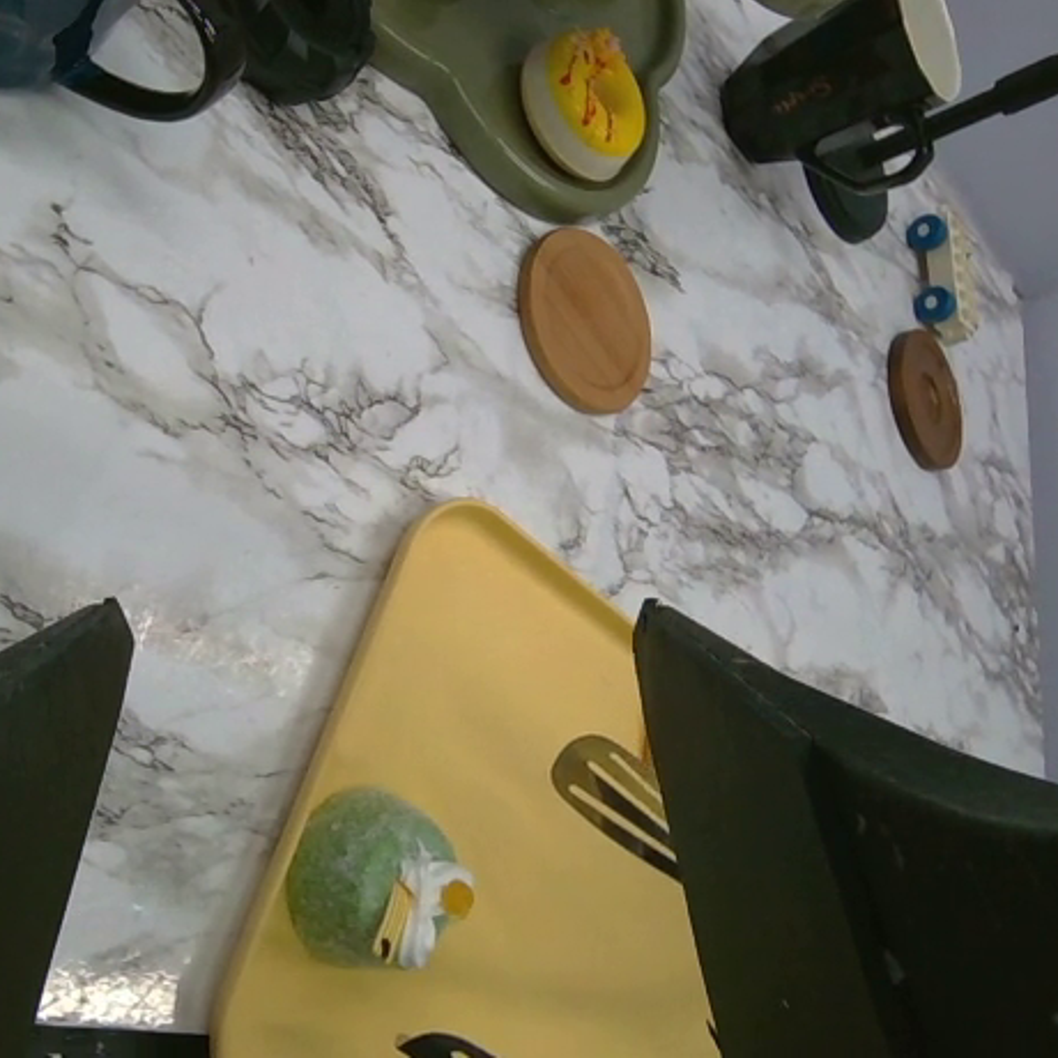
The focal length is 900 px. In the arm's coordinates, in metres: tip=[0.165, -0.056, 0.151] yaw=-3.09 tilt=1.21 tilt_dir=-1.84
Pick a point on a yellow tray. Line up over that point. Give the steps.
Yellow tray: pixel (491, 661)
Going straight down, the gripper lands at: (73, 668)
Offset right in the picture ≈ 0.163 m
Offset up in the picture ≈ 0.009 m
Picture right, in the arm's axes = (cos(yaw), sin(yaw)) = (cos(-3.09), sin(-3.09)) = (-0.999, -0.052)
Picture up, in the arm's axes = (-sin(yaw), cos(yaw)) = (0.052, -0.999)
Move = offset right · picture right + offset up · picture up = 0.163 · (-0.999, -0.052) + 0.009 · (0.052, -0.999) = (-0.162, -0.017) m
Target = tip + move = (0.165, -0.056) + (-0.162, -0.017) = (0.003, -0.073) m
Distance to move = √((-0.162)² + (-0.017)²) = 0.163 m
Already lined up (within 0.02 m)? 0.163 ≥ 0.02, so no
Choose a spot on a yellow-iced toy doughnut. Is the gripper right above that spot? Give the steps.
Yellow-iced toy doughnut: pixel (578, 81)
Going straight down, the gripper lands at: (73, 668)
Offset right in the picture ≈ 0.190 m
Offset up in the picture ≈ 0.265 m
Picture right, in the arm's axes = (cos(yaw), sin(yaw)) = (cos(-3.09), sin(-3.09)) = (-0.999, -0.052)
Picture up, in the arm's axes = (-sin(yaw), cos(yaw)) = (0.052, -0.999)
Move = offset right · picture right + offset up · picture up = 0.190 · (-0.999, -0.052) + 0.265 · (0.052, -0.999) = (-0.176, -0.275) m
Target = tip + move = (0.165, -0.056) + (-0.176, -0.275) = (-0.011, -0.331) m
Distance to move = √((-0.176)² + (-0.275)²) = 0.326 m
Lined up (within 0.02 m)? 0.326 ≥ 0.02, so no
